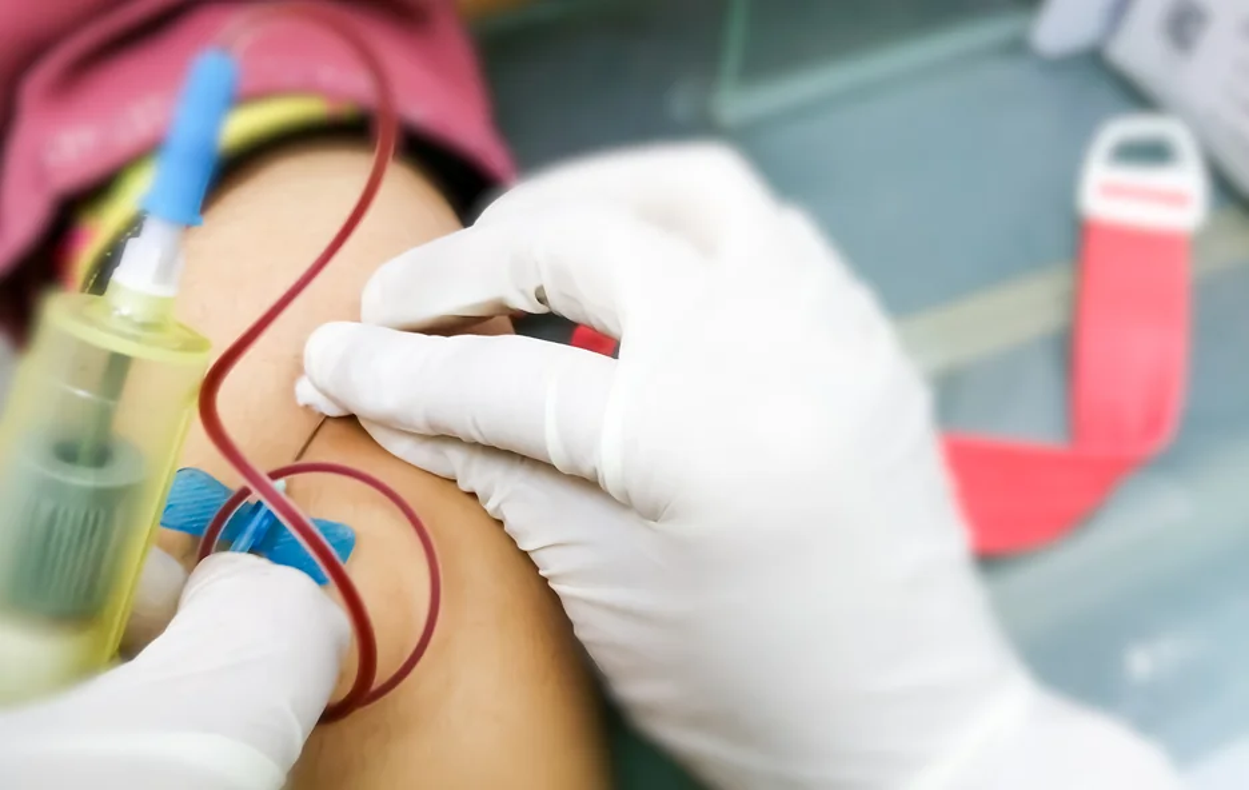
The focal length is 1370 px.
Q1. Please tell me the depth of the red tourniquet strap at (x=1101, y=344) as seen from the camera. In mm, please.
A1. 332 mm

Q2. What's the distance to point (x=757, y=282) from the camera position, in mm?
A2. 195 mm

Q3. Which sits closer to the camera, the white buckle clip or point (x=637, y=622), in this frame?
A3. point (x=637, y=622)

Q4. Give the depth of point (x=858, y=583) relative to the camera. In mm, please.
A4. 192 mm

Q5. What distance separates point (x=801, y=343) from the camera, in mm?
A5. 191 mm

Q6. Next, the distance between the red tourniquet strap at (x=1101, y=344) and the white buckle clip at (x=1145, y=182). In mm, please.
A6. 51 mm

